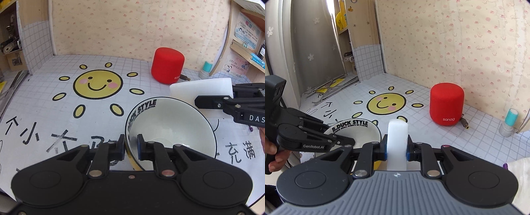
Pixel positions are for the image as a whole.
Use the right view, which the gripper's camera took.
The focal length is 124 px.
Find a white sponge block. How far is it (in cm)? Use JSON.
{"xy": [397, 132], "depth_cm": 10.5}
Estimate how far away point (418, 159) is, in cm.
8.9
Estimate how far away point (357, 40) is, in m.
0.452
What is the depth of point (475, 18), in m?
0.181
